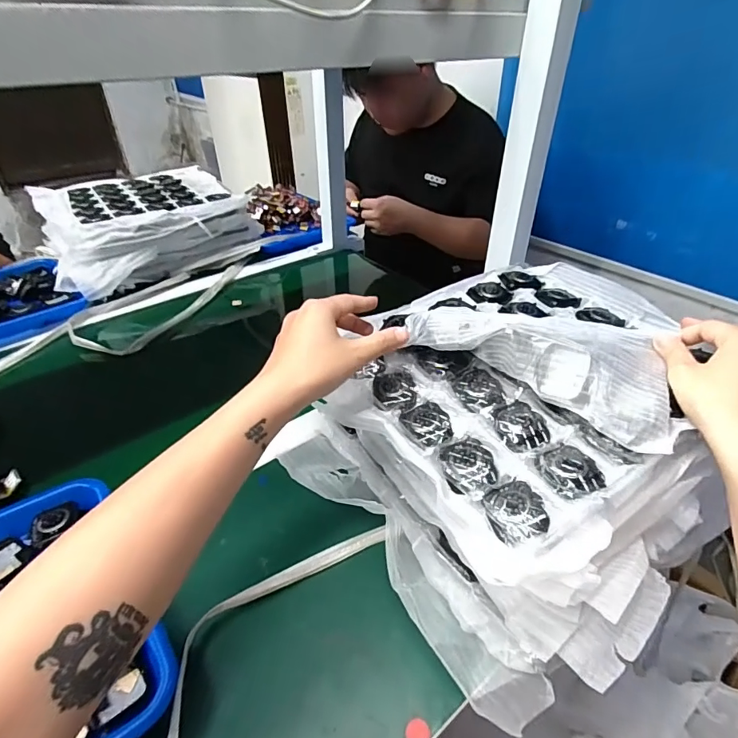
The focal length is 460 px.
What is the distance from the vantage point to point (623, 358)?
1.227 ft

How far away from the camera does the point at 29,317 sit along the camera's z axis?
0.776 metres

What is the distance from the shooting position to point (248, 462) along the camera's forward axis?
0.928 ft

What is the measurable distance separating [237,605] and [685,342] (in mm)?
427

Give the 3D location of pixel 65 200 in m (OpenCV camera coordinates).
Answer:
(-0.598, -0.331, 0.923)

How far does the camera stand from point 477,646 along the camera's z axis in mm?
351

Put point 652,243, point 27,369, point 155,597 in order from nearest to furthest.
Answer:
point 155,597 → point 27,369 → point 652,243

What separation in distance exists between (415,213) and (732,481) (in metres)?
0.870

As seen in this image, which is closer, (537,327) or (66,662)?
(66,662)

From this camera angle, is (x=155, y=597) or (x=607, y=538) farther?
(x=607, y=538)

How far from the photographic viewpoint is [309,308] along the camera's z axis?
1.138ft

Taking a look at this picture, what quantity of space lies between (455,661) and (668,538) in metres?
0.193

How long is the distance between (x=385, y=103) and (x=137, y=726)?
1097 millimetres

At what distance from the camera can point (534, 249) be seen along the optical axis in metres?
1.142

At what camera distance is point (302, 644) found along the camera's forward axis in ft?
1.197

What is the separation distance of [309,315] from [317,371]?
4.9cm

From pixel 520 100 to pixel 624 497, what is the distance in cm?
44.9

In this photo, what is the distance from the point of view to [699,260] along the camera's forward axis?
3.232ft

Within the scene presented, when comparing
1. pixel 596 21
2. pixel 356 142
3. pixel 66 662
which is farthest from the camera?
pixel 356 142

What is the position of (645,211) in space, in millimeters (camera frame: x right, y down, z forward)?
(632, -362, 1036)

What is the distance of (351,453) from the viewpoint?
1.598ft

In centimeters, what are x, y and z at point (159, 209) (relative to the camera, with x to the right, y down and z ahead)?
(-38.3, -29.2, 85.2)

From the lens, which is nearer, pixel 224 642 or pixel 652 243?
pixel 224 642
